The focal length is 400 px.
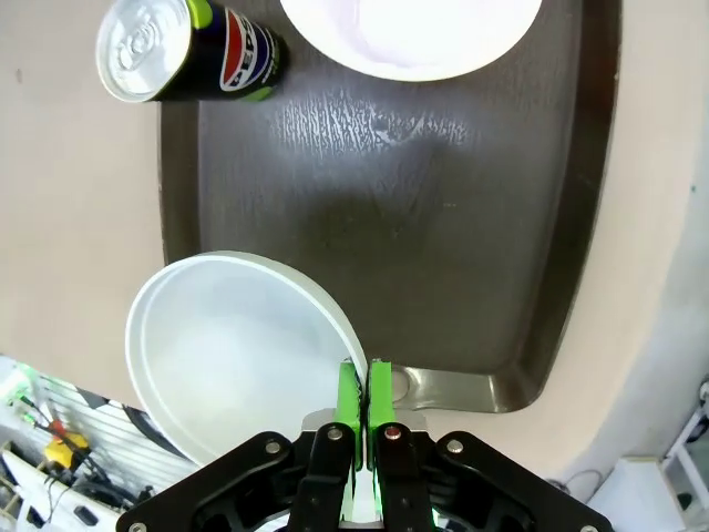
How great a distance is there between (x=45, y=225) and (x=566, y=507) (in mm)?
433

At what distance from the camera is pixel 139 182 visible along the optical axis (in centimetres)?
28.0

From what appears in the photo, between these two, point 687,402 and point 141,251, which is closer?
point 141,251

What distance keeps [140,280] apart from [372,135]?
9.07 inches

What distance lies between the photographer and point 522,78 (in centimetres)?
21.8

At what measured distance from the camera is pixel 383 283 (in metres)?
0.285

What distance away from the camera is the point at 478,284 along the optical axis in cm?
27.7

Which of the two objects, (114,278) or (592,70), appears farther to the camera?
(114,278)

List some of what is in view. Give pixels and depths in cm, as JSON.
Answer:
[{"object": "bowl", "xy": [233, 360], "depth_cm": 18.7}, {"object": "tray", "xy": [464, 221], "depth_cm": 26.0}, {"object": "can", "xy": [183, 44], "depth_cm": 12.5}]

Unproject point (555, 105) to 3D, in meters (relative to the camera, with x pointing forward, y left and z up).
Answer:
(0.222, -0.129, 0.109)

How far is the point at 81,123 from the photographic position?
0.264 m

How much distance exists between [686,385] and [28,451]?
242.5 centimetres

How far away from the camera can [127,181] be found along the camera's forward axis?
11.03 inches

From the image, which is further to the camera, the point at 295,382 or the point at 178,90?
the point at 295,382

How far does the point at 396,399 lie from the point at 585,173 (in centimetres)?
21.4

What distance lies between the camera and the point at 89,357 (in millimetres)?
364

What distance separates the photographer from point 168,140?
0.786 ft

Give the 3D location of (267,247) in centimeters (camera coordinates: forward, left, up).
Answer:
(28.4, 6.3, 1.9)
